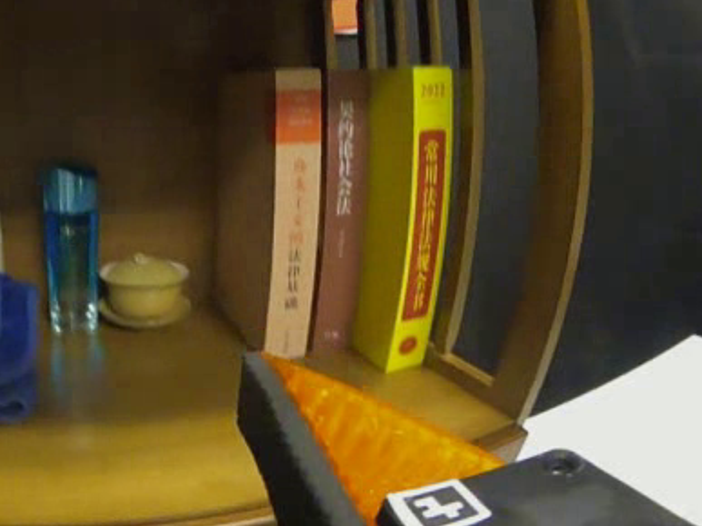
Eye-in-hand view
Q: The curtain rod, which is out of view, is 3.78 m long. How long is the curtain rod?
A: 3.78 m
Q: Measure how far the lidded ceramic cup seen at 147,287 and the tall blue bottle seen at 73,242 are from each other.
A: 8.6 cm
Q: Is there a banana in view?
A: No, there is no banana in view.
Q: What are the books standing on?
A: They are standing on a wooden shelf.
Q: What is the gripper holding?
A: Nothing
